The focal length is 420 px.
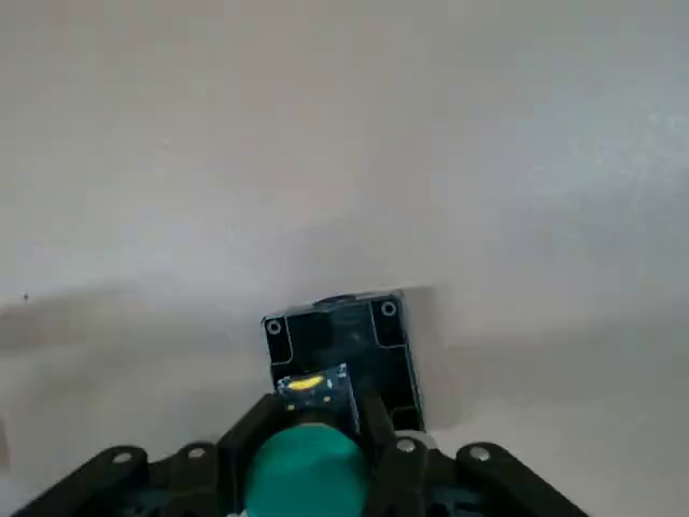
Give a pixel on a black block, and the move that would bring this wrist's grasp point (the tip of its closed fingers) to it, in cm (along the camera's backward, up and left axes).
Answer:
(342,343), offset (-4.5, 1.5, -0.7)

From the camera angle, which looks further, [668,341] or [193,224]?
[193,224]

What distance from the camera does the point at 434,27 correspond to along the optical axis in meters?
0.223

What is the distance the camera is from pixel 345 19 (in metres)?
0.232

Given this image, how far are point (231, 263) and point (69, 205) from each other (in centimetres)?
12.0

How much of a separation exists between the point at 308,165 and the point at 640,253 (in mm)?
178

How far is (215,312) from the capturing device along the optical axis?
25.0 centimetres

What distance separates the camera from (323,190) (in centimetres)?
23.6

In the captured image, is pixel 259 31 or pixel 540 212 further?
pixel 259 31

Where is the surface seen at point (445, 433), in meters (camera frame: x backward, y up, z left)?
(-0.226, -0.094, -0.054)

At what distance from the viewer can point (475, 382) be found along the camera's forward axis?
0.730 ft

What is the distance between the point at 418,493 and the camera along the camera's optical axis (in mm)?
82

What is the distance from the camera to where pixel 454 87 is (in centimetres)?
22.1

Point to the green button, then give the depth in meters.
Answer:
[304, 474], 0.117 meters

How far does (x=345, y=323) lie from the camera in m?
0.200

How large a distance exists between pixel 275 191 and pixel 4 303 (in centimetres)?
20.6

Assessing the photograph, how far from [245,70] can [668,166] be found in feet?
0.754

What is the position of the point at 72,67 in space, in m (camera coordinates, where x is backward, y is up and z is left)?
(-0.266, 0.124, 0.176)

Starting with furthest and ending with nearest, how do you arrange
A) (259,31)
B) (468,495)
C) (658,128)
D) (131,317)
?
1. (131,317)
2. (259,31)
3. (658,128)
4. (468,495)
